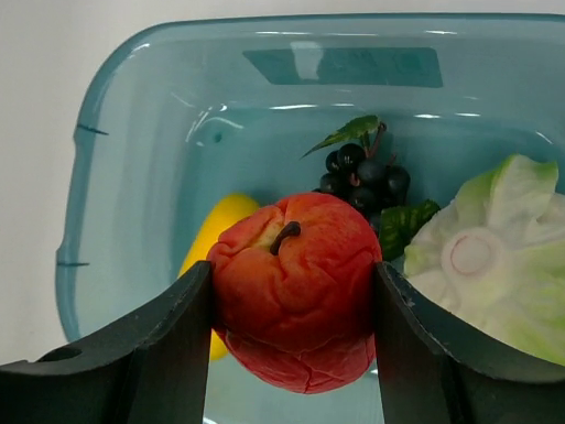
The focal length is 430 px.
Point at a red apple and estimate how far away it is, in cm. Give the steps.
Location: (293, 265)
Opposite edges: (294, 195), (294, 391)
Span in the image = 391 - 195 = 196 px
Physical span ≈ 6.4 cm
Distance = focal length · physical span / span in the image = 430 · 6.4 / 196 = 14.0 cm
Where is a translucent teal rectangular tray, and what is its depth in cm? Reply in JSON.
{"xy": [200, 111], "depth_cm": 34.8}
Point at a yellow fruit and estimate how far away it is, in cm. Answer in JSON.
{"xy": [235, 207], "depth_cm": 30.7}
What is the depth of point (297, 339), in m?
0.126
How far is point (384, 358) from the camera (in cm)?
12.3
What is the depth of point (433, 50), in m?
0.231
